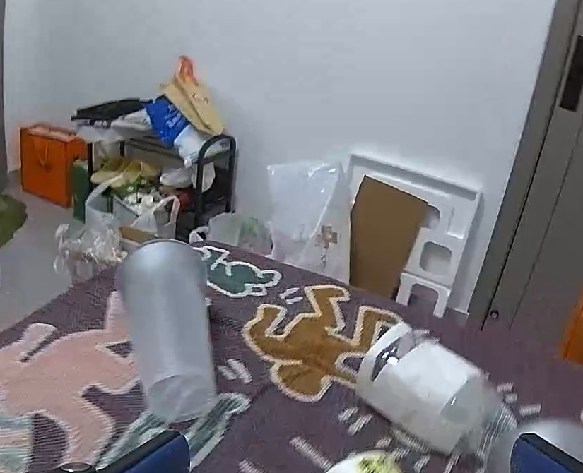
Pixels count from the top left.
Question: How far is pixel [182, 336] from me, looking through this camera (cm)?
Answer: It's about 38.0 cm away.

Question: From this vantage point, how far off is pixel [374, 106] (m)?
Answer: Maybe 1.710 m.

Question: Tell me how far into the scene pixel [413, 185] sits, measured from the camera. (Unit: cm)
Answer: It's 168.8 cm away.

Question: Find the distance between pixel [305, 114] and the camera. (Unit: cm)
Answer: The depth is 183.3 cm.

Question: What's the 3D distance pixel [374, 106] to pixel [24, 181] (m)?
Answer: About 1.864 m apart.

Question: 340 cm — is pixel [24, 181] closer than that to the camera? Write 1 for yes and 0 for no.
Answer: 1

